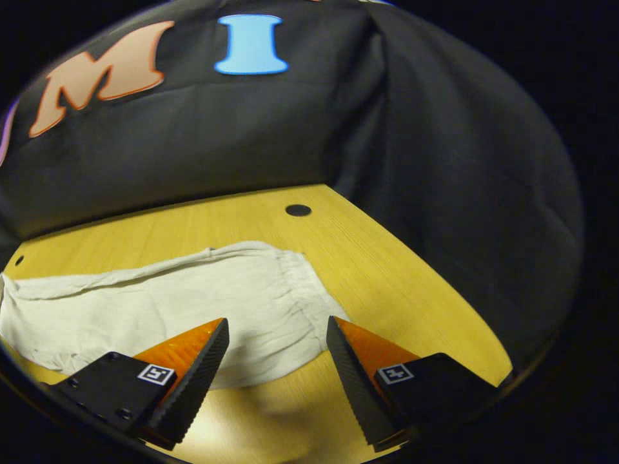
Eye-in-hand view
Of the trousers at (x=155, y=316) and pixel (x=404, y=212), the one in front from the camera's view is the trousers at (x=155, y=316).
Comparing pixel (x=232, y=256) with pixel (x=196, y=141), the nearer to the camera is pixel (x=232, y=256).
The real-world distance between the table at (x=393, y=283) and the gathered waist at (x=309, y=289) is approximately 4.5 inches.
In this image, the depth of the gathered waist at (x=309, y=289) is roughly 8.6 inches.
Between pixel (x=129, y=222) and pixel (x=396, y=274), the one closer to the camera is pixel (x=396, y=274).
